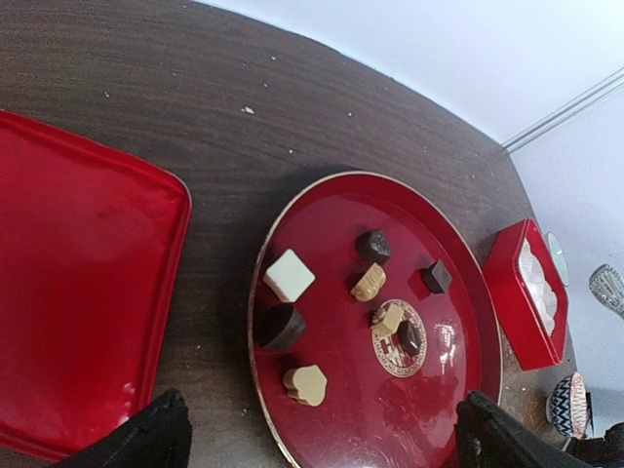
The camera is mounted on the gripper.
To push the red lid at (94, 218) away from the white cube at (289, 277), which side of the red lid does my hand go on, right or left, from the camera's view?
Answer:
right
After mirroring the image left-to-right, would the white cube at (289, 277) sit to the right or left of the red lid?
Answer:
left
